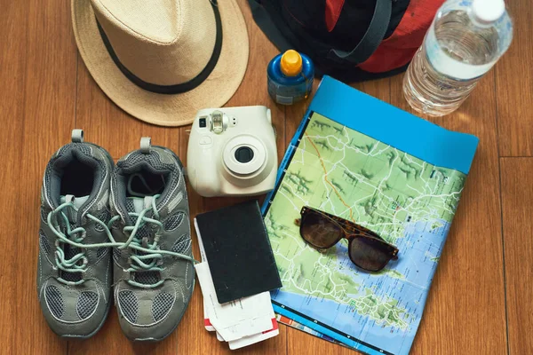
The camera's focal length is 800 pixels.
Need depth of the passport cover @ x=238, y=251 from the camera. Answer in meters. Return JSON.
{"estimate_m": 1.086}
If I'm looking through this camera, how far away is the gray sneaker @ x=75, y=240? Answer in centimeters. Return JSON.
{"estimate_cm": 103.7}
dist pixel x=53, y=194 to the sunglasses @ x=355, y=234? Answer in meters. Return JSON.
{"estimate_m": 0.402}
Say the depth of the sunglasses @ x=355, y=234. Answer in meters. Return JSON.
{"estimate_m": 1.078}
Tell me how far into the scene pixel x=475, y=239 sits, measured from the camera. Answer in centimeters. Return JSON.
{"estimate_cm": 110.2}
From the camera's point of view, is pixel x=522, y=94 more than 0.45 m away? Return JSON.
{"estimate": true}
